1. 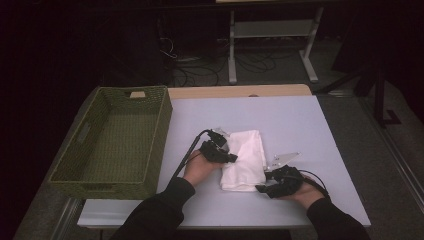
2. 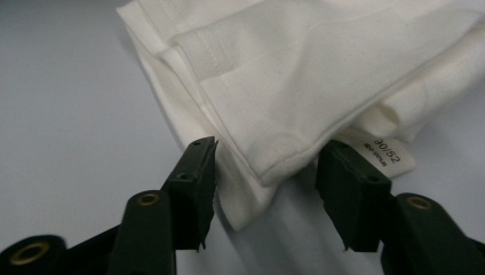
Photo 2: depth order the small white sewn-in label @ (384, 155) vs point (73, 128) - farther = point (73, 128)
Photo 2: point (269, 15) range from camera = 10.4 cm
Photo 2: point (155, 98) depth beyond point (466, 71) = 4.5 cm
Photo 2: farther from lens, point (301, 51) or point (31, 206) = point (31, 206)
